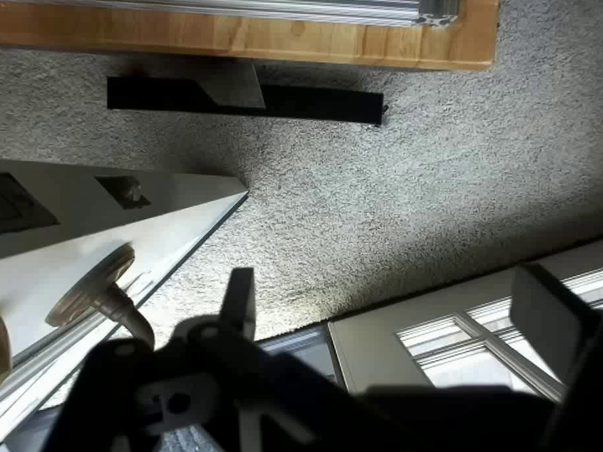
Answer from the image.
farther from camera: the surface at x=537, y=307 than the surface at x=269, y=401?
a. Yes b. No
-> a. Yes
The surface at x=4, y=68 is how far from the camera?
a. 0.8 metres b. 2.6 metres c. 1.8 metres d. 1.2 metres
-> d. 1.2 metres
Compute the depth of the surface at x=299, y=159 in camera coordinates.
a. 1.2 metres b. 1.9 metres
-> a. 1.2 metres
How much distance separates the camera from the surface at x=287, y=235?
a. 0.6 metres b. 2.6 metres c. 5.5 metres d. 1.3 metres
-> d. 1.3 metres
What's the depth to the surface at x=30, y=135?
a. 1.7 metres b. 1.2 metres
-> b. 1.2 metres
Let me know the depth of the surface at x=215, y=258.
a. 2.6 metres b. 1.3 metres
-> b. 1.3 metres
